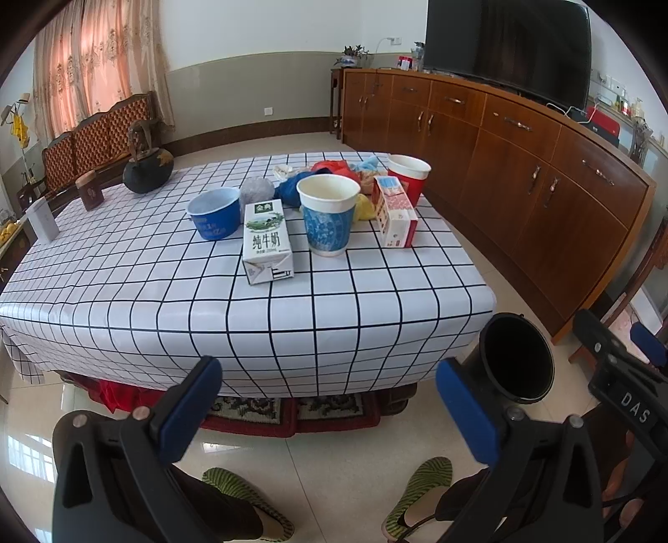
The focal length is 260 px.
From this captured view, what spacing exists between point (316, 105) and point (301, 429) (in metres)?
2.873

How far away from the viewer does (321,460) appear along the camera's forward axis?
50.5cm

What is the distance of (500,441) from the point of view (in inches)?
2.16

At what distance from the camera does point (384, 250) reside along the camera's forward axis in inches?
12.76

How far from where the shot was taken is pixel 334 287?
0.279 meters

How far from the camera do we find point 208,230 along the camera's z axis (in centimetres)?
32.9

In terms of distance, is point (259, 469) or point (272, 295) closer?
point (272, 295)

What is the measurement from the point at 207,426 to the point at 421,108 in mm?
1659

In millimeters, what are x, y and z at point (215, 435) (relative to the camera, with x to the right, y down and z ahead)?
(-285, 388, 530)

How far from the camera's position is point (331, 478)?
1.559 feet

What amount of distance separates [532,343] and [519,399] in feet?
0.711

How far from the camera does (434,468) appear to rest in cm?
44.3

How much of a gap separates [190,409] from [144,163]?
24.43 inches

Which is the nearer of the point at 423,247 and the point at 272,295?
the point at 272,295

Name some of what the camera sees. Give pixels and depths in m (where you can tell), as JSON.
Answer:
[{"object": "bin", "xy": [518, 359], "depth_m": 0.543}, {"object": "crumpled bags", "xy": [334, 167]}, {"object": "blue cup", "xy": [328, 213], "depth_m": 0.263}, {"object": "milk carton", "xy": [267, 242], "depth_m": 0.272}]

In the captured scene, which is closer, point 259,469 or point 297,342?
point 297,342

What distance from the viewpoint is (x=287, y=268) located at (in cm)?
27.7

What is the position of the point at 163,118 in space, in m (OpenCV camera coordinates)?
(-1.624, -1.661, 1.752)
